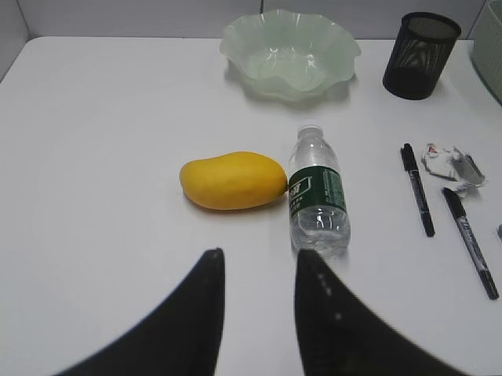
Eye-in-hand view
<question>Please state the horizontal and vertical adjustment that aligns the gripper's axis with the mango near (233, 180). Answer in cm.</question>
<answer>To center the mango near (233, 180) on the tool axis, the gripper moves 2.3 cm left and 7.6 cm down.</answer>
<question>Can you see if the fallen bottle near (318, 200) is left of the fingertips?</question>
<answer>No</answer>
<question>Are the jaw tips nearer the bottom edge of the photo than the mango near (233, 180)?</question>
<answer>Yes.</answer>
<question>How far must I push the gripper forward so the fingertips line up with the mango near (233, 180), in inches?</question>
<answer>10.9 in forward.</answer>
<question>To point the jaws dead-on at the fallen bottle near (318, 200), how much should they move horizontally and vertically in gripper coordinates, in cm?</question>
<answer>Move the gripper 6.2 cm right and 8.6 cm down.</answer>
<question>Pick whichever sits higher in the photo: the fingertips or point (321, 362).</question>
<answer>In the photo, the fingertips appear higher than point (321, 362).</answer>
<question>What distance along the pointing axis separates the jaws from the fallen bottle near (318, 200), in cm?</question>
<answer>25.1 cm or so.</answer>
